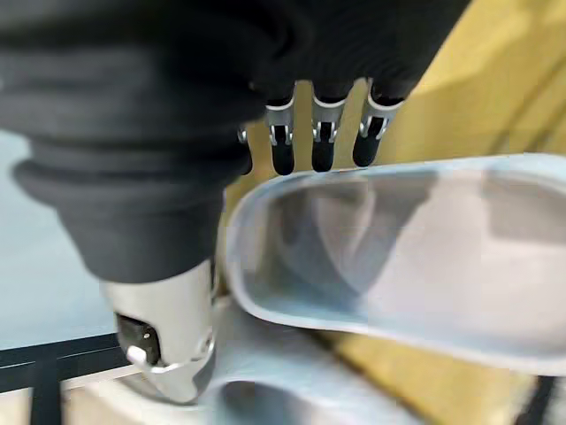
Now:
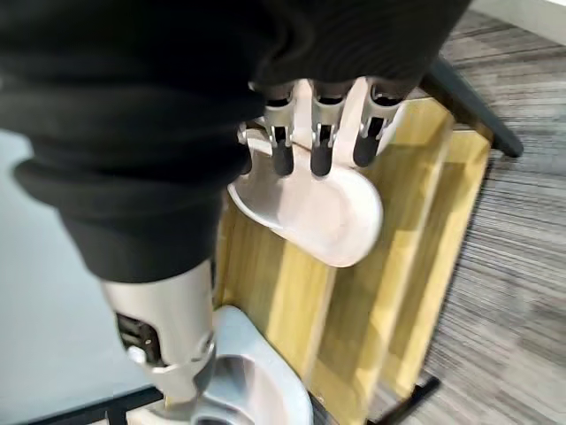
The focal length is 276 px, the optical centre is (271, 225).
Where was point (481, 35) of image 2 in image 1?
out of view
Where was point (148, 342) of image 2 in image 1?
on the gripper
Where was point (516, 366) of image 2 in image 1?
out of view
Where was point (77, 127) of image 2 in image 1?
on the gripper
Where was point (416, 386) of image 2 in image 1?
hidden
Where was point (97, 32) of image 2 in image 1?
on the gripper
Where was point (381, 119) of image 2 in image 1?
on the gripper
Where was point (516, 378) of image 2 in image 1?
out of view
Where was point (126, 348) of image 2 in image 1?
on the gripper
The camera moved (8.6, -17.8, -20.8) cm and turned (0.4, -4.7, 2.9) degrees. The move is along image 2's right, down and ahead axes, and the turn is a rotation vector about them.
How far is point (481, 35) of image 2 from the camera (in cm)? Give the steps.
In image 1: out of view, so can't triangulate
Estimated depth ~ 54.0 cm
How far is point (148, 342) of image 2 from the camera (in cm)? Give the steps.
In image 1: it moves with the camera, so can't triangulate
Estimated depth ~ 6.5 cm
